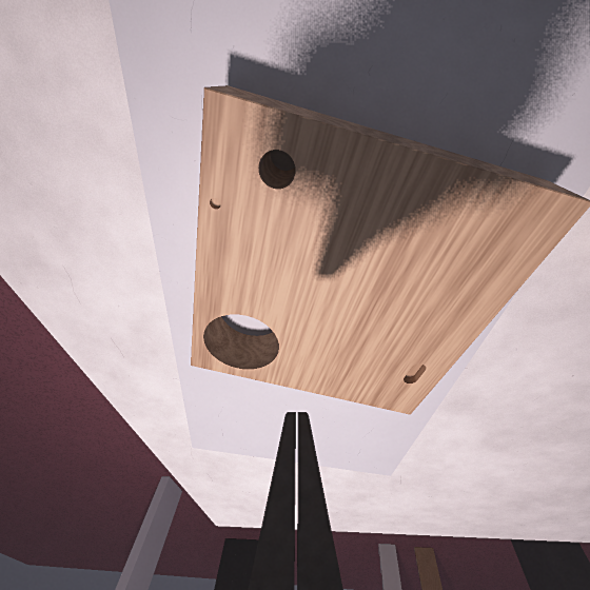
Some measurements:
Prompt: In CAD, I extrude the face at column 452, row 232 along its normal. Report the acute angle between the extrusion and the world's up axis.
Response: roughly 0°

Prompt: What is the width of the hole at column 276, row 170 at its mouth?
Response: roughly 18 millimetres

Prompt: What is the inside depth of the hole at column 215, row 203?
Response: roughly 3 millimetres

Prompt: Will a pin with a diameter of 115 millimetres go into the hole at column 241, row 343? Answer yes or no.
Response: no

